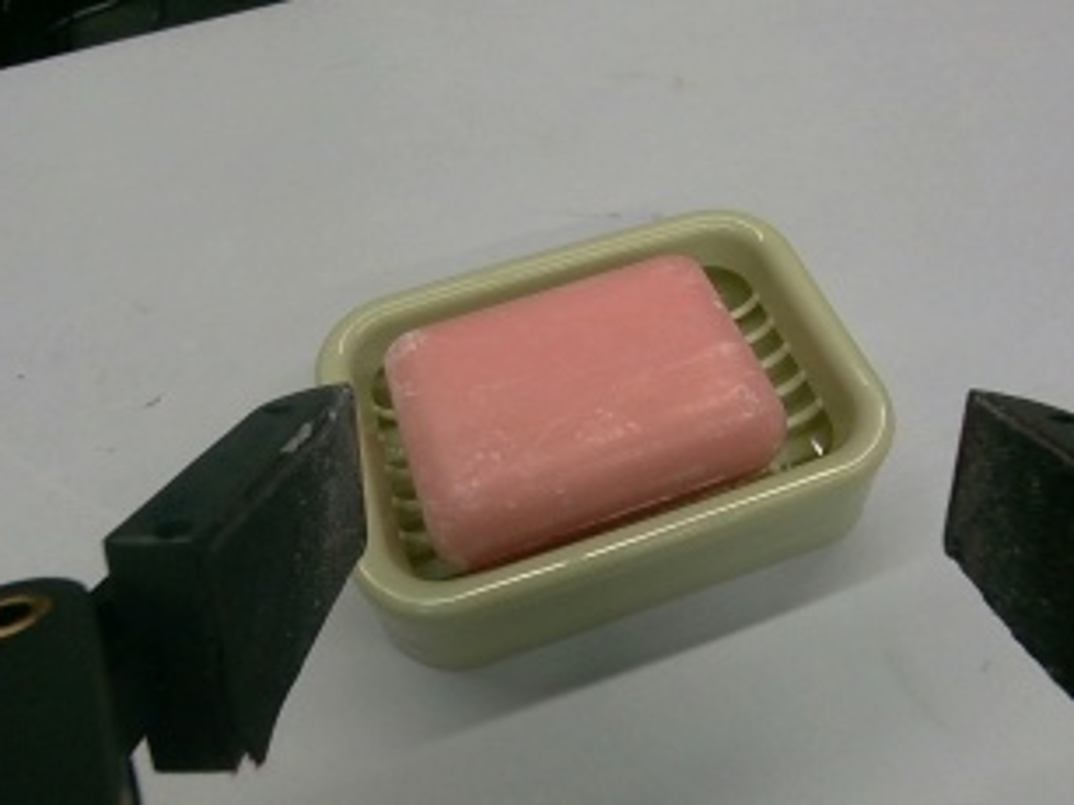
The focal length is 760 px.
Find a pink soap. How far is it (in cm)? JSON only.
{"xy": [589, 404], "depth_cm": 15.6}
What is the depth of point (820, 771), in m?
0.158
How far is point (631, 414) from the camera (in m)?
0.154
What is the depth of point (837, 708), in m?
0.164
